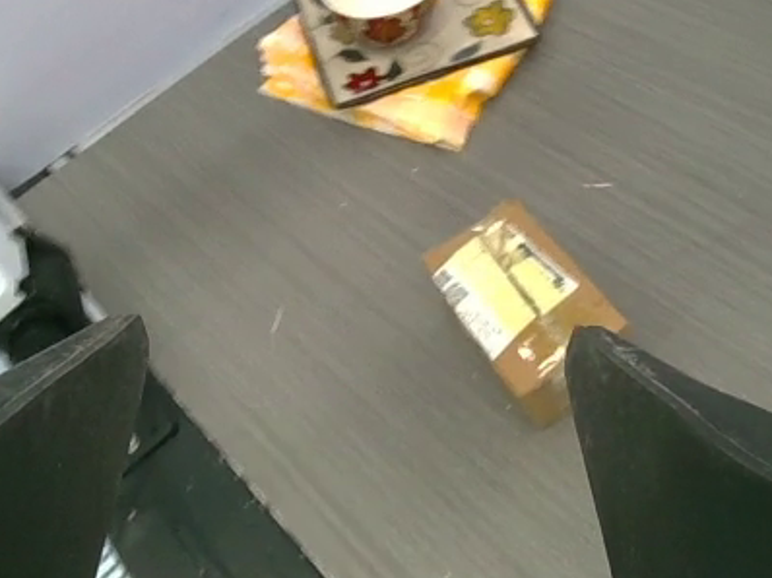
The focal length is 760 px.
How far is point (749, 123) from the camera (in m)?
0.65
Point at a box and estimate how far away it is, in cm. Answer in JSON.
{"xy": [514, 289], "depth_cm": 49.2}
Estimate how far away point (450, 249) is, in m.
0.52
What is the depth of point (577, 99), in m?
0.70
